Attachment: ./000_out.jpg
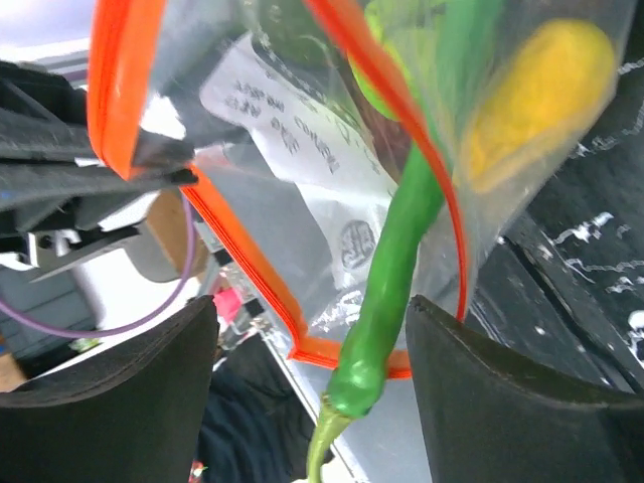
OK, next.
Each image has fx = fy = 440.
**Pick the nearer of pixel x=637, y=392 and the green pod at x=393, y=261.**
green pod at x=393, y=261

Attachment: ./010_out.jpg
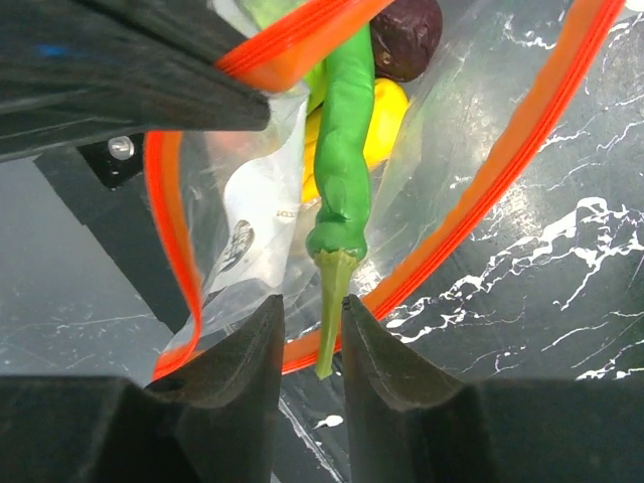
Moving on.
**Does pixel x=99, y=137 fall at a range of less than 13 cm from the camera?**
Yes.

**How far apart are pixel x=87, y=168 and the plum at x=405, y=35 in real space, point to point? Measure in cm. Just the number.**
27.5

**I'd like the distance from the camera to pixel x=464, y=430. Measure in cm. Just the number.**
3.8

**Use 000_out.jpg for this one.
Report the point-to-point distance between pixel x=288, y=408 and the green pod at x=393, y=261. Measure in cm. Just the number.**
103.0

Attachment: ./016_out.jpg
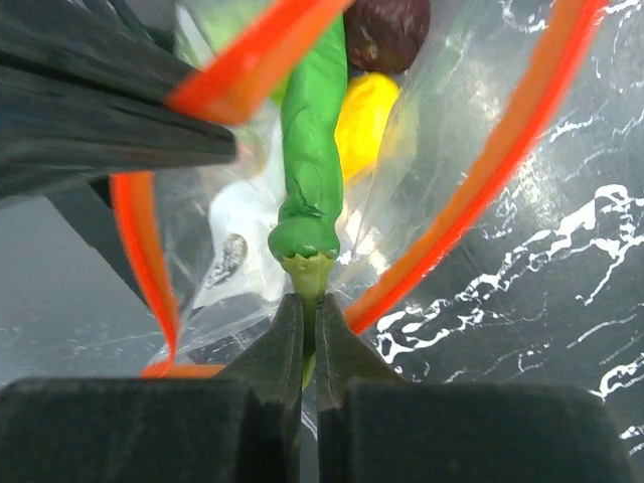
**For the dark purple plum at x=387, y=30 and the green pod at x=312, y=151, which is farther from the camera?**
dark purple plum

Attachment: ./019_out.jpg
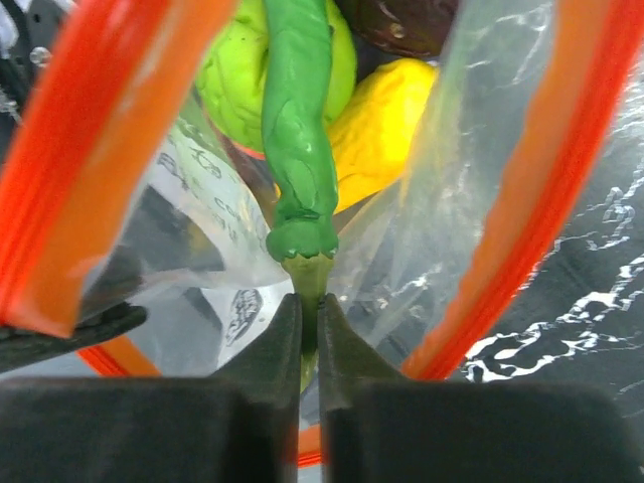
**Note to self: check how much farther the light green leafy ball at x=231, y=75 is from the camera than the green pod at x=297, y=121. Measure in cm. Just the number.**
3.5

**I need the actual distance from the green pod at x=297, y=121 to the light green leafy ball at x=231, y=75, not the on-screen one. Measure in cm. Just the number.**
5.3

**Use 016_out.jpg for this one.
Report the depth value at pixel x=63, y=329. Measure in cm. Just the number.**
40.4

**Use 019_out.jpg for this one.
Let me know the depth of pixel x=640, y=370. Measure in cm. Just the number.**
28.3

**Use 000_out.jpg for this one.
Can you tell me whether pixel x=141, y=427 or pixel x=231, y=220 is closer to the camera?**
pixel x=141, y=427

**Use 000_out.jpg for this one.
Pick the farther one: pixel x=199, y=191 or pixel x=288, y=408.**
pixel x=288, y=408

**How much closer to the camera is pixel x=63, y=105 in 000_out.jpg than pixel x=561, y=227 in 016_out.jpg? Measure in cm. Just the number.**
15.1

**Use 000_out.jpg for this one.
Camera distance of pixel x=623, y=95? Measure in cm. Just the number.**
23.2

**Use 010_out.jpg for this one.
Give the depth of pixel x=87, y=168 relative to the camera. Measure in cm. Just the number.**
35.2

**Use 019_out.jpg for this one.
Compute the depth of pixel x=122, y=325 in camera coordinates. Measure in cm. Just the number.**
6.7

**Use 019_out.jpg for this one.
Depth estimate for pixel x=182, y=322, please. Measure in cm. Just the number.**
39.2

